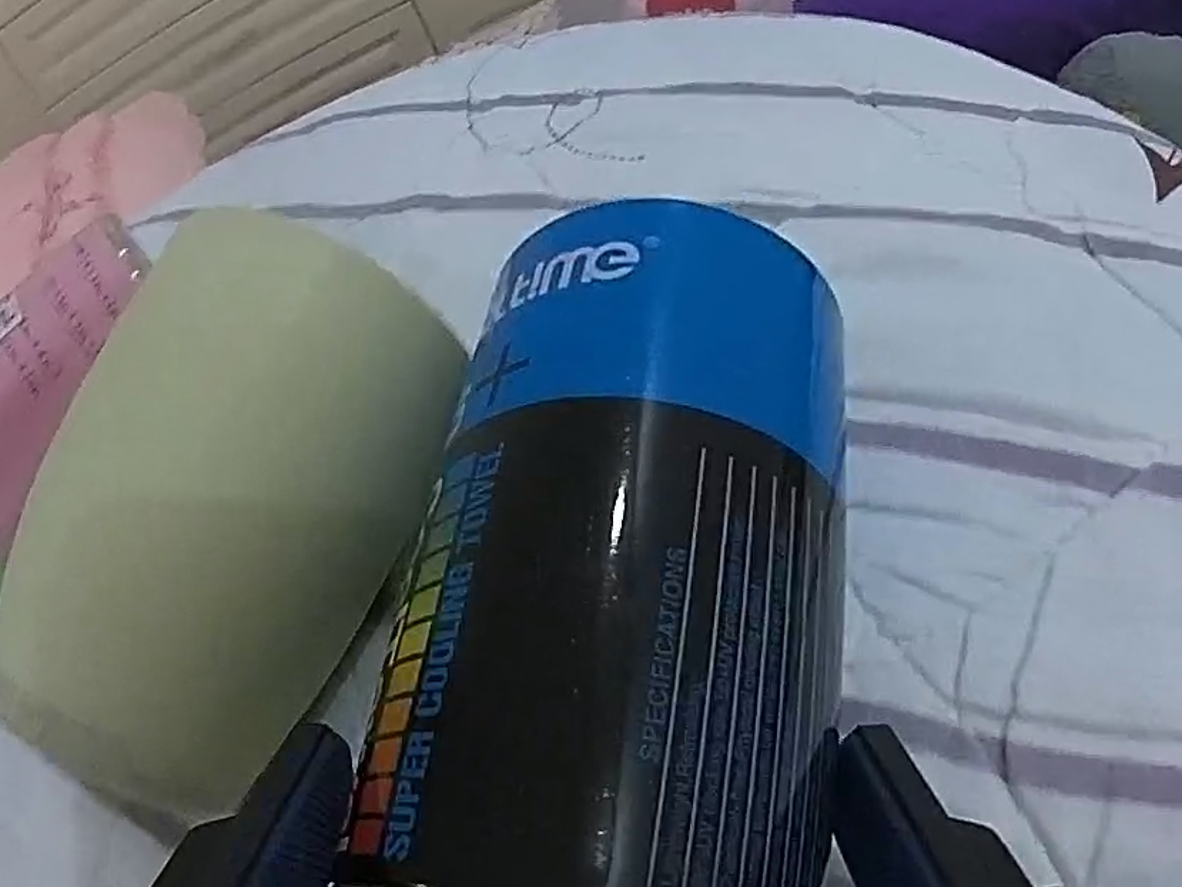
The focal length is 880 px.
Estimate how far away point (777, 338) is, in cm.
12.0
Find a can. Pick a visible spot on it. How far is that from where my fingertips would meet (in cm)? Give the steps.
Where the fingertips would meet: at (594, 762), depth ≈ 12.9 cm
Can: at (599, 740), depth ≈ 9.0 cm
Forward = object depth − fingertip depth = 9.0 − 12.9 = -3.9 cm
Right of the fingertips ≈ 0.0 cm
Down from the fingertips ≈ -1.3 cm
Total distance = √(forward² + right² + down²) = √((-3.9)² + 0.0² + (-1.3)²) = 4.1 cm
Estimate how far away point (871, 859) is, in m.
0.095
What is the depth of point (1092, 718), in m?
0.124
